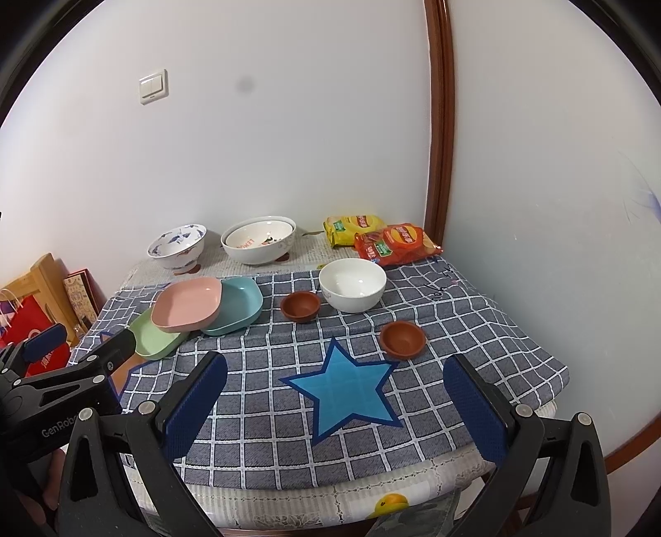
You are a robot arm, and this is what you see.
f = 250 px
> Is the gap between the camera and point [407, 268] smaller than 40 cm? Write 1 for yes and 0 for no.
0
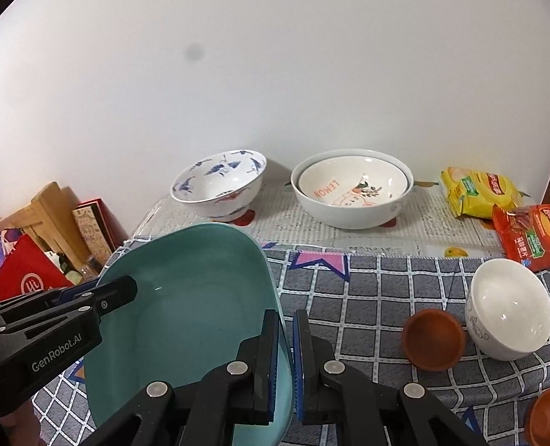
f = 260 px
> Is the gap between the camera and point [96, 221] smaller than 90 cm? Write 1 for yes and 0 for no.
1
